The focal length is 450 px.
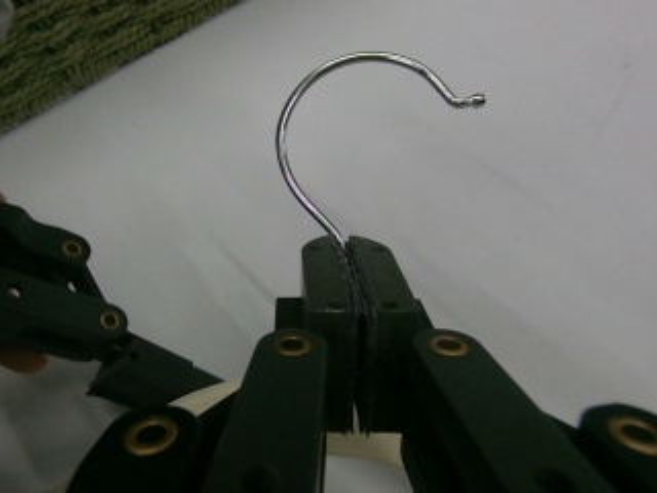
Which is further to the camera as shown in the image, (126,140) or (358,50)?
(358,50)

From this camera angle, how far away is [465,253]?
6.71 inches

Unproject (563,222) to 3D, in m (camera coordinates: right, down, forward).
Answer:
(0.091, -0.009, 0.178)

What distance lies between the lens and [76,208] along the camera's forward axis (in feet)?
0.58

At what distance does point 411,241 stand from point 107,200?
0.406ft

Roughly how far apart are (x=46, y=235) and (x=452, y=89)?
0.18 meters

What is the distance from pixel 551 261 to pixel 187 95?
6.78 inches

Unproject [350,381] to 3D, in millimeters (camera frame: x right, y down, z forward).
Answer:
(4, 24, 80)

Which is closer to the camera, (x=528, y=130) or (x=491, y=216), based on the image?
(x=491, y=216)

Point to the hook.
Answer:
[282,120]

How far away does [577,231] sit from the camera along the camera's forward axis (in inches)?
6.94

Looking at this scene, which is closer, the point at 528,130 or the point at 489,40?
the point at 528,130

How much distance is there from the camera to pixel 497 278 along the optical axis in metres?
0.17

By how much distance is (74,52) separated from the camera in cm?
19.2

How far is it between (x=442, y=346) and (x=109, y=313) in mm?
74

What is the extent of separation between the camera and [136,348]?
97 mm

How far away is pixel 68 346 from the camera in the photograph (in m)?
0.11

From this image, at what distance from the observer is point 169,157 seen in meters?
0.19
